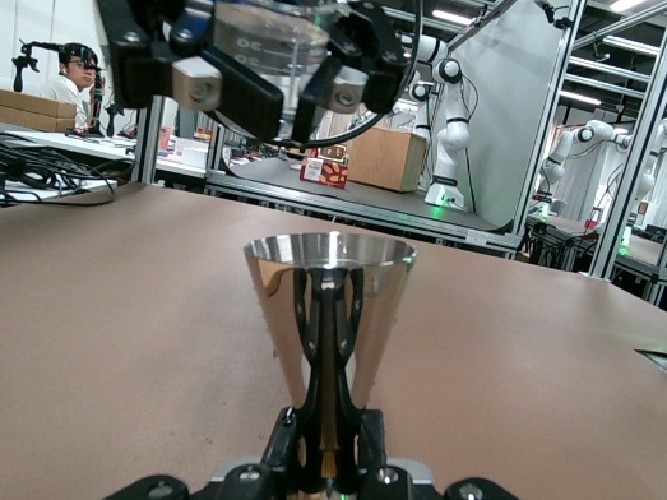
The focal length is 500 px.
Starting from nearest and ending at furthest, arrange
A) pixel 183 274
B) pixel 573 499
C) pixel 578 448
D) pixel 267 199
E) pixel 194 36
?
1. pixel 194 36
2. pixel 573 499
3. pixel 578 448
4. pixel 183 274
5. pixel 267 199

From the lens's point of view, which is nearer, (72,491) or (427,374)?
(72,491)

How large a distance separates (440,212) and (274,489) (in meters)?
2.142

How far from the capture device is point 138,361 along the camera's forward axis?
38.2 centimetres

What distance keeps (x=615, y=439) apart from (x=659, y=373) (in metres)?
0.263

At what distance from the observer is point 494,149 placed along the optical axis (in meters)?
2.338

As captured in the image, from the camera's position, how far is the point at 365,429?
14.3cm

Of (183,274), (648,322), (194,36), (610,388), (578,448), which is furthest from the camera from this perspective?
(648,322)

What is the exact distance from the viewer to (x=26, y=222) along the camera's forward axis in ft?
2.277

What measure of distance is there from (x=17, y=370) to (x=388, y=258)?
0.310m

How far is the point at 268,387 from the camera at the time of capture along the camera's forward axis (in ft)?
1.255

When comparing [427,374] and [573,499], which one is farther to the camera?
[427,374]

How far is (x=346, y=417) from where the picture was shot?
0.127 m

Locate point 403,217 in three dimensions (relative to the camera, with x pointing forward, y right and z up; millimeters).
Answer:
(1830, 263, 121)

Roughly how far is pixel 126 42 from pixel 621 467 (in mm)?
424

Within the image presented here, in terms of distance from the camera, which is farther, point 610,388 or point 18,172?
point 18,172

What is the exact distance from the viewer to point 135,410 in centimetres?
32.1

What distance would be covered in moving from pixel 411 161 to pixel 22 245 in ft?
7.655

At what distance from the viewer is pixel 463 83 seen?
7.891 feet

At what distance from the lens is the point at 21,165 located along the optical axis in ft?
3.084

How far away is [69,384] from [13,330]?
9.3 cm

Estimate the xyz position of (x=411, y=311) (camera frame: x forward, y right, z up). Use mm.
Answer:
(648, 103, -82)

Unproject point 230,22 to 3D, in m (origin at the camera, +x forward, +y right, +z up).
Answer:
(0.219, -0.045, 0.100)
